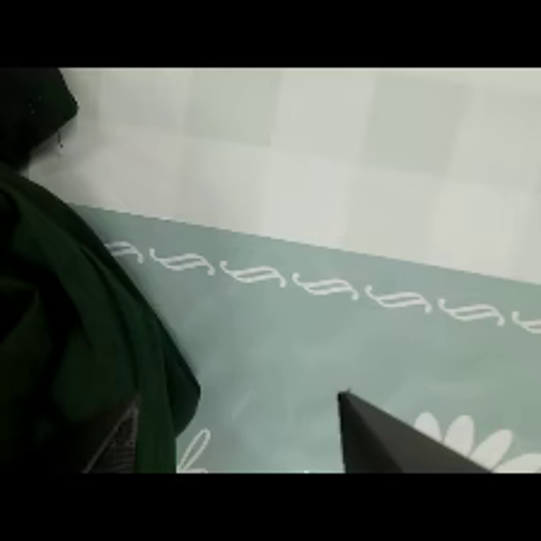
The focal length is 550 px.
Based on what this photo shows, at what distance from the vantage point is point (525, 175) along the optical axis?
246 millimetres

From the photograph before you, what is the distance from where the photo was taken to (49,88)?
0.248 metres

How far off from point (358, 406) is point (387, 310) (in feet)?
0.320

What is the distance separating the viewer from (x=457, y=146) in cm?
24.4

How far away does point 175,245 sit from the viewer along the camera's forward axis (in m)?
0.269

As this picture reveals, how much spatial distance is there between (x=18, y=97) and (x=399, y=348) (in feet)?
0.699

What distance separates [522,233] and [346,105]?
9.9cm

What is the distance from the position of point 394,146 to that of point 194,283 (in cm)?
11.2

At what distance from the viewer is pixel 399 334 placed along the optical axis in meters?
0.271

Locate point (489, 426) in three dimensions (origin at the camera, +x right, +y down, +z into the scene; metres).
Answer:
(0.128, 0.063, 0.280)

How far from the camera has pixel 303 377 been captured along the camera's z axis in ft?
0.922

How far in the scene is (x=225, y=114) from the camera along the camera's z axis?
24.9 cm

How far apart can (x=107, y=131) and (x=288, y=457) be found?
0.616 ft

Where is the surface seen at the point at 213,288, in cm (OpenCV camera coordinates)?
(-1.0, -0.6, 27.3)

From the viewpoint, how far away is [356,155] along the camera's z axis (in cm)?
24.9

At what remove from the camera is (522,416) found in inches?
10.90

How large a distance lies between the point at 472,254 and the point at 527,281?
0.095ft

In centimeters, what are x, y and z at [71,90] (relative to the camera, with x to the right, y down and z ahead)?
(-7.5, -9.6, 25.3)
